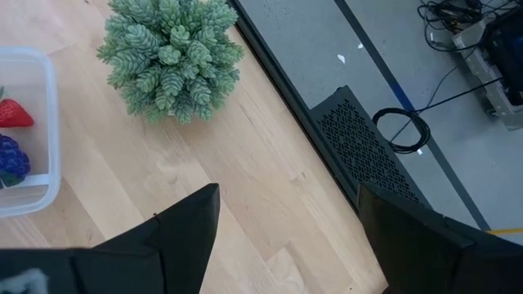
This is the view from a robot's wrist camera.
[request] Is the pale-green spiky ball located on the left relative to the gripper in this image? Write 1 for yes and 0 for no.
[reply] 1
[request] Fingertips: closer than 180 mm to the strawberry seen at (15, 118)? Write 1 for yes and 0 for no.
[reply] 0
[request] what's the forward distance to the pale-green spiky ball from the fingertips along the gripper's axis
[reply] 156 mm ahead.
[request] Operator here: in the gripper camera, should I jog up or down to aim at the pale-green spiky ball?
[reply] Up in the wrist-cam view.
